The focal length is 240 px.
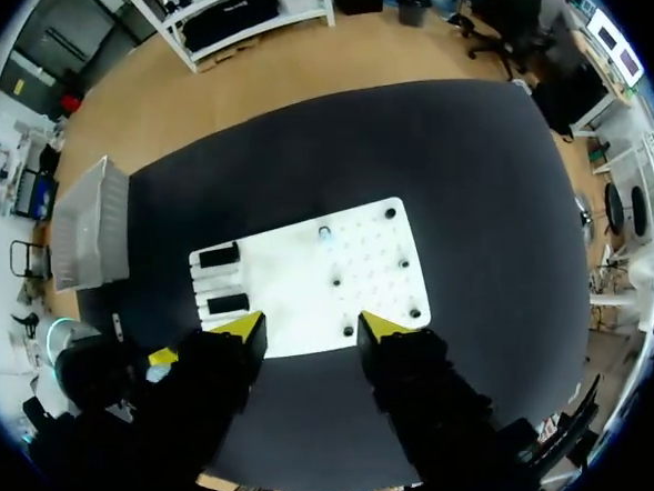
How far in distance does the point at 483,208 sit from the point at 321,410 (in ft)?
1.131

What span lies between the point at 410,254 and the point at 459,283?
0.076m

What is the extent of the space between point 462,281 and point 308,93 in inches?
51.55

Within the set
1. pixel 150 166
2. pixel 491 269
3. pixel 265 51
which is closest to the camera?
pixel 491 269

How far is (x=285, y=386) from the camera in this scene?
26.9 centimetres

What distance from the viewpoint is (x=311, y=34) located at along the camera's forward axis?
47.00 inches

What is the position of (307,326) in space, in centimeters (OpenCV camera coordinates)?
(-2.3, 9.7, 27.0)

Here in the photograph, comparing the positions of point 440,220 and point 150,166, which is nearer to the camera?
point 440,220

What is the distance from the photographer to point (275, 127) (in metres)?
0.310

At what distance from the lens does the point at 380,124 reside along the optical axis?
0.290m

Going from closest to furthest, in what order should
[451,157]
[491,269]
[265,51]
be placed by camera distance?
[491,269], [451,157], [265,51]

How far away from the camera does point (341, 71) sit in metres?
1.136

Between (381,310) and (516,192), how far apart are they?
262 millimetres

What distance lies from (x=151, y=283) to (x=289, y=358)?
10.20 inches

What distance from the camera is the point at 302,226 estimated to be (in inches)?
11.16

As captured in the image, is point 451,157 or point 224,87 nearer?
point 451,157

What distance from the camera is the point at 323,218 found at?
0.282 m

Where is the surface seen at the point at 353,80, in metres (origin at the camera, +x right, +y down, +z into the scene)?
(0.163, -0.957, 1.121)

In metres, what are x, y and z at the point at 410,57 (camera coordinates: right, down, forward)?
(0.551, -1.198, 1.081)

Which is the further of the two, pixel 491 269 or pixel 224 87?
pixel 224 87

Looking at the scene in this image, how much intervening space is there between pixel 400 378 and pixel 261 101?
149.4cm

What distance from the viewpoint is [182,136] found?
1.234 meters

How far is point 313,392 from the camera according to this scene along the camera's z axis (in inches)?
10.41
